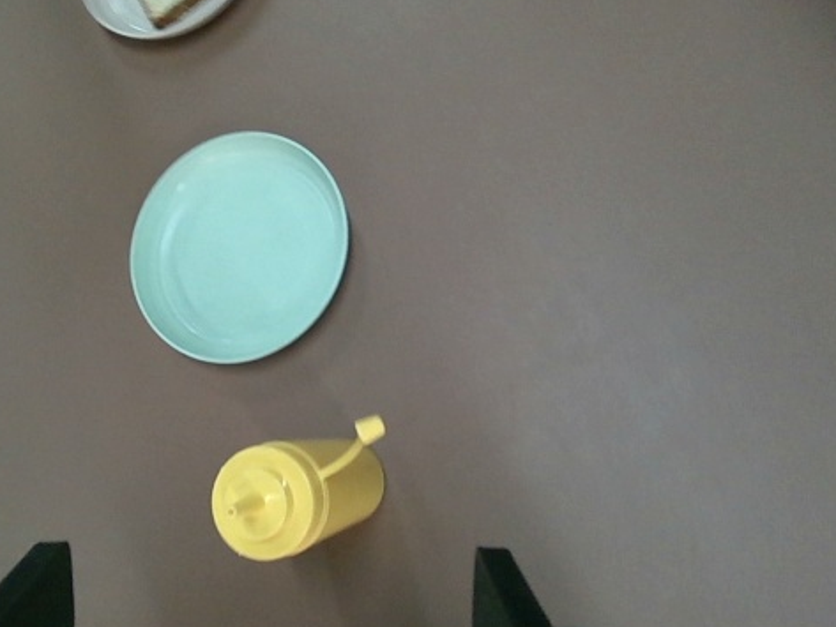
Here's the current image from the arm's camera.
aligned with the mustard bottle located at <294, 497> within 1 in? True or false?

False.

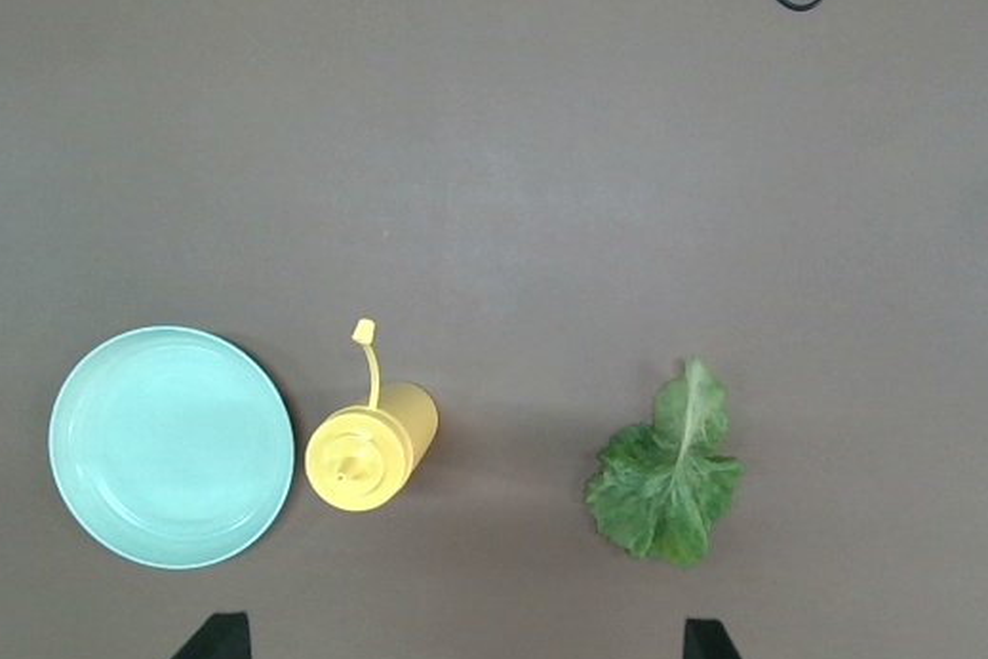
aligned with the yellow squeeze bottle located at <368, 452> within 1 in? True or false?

False.

